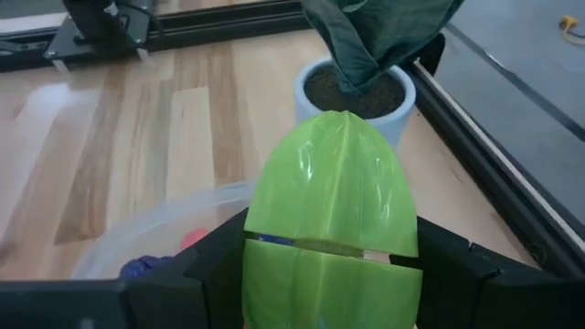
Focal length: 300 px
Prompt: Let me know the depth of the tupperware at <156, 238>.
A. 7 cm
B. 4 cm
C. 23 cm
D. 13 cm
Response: C

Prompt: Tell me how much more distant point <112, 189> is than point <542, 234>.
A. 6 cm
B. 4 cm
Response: A

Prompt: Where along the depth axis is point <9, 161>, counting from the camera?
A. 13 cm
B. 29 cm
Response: B

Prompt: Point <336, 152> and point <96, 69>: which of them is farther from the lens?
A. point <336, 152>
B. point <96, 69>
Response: B

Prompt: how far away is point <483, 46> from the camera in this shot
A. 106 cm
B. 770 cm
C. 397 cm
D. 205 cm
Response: D

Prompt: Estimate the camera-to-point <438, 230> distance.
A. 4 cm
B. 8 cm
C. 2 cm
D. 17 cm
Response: B

